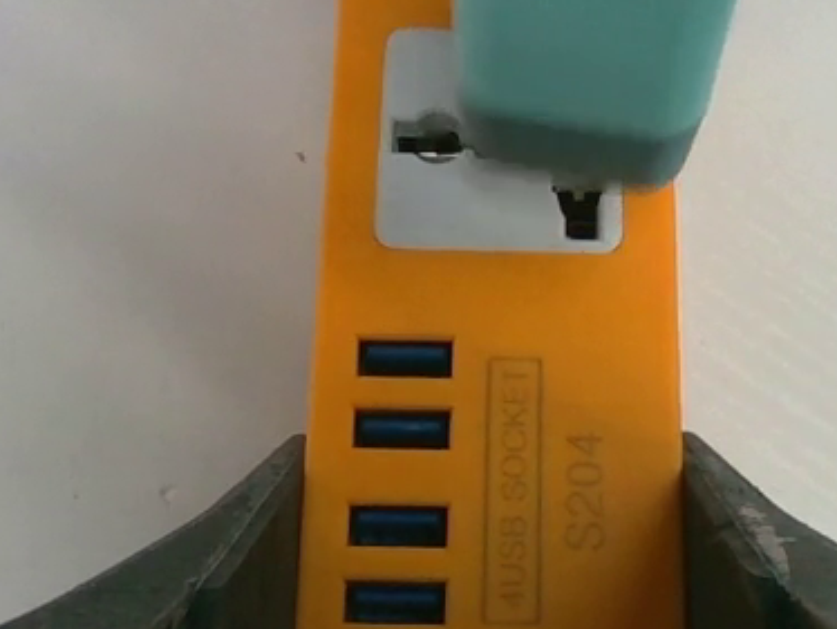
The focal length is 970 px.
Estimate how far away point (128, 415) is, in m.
0.170
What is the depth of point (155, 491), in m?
0.166
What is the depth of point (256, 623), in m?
0.098
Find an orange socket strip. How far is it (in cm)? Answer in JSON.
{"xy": [491, 567], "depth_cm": 12.1}
